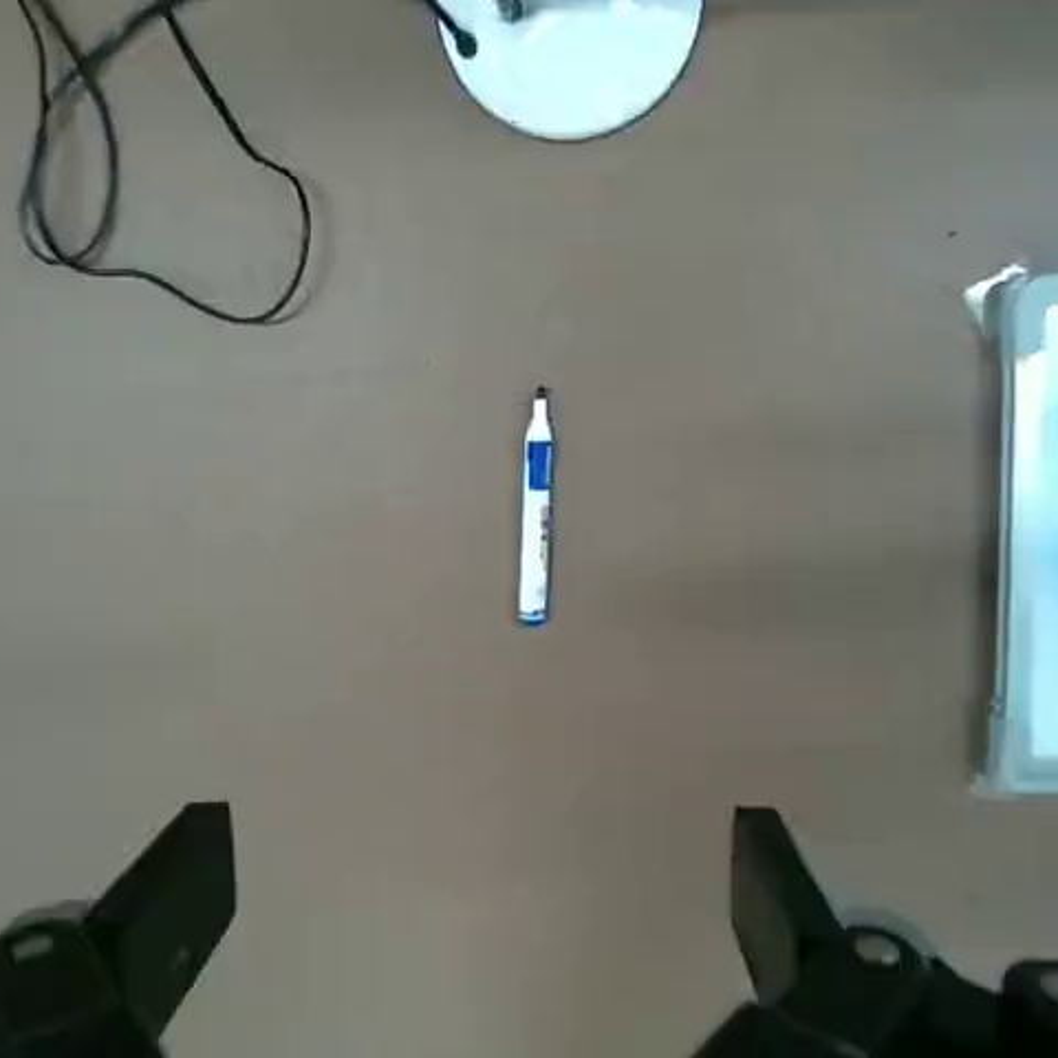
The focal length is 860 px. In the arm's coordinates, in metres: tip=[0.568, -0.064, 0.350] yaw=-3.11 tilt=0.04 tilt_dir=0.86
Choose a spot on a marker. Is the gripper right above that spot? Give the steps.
Marker: pixel (534, 510)
Going straight down, the gripper lands at: (543, 537)
Error right in the image: about -0.004 m
Error up in the image: about 0.016 m
Image right, in the arm's axes = (cos(yaw), sin(yaw)) = (cos(-3.11), sin(-3.11)) = (-1.000, -0.032)
Image up, in the arm's axes = (-sin(yaw), cos(yaw)) = (0.032, -1.000)
Move = error right * image right + error up * image up = -0.004 * (-1.000, -0.032) + 0.016 * (0.032, -1.000) = (0.005, -0.016) m
Goal = tip + move = (0.568, -0.064) + (0.005, -0.016) = (0.573, -0.080) m
Length of the move = sqrt(0.005^2 + (-0.016)^2) = 0.017 m
Lined up (within 0.02 m)? 0.017 < 0.02, so yes
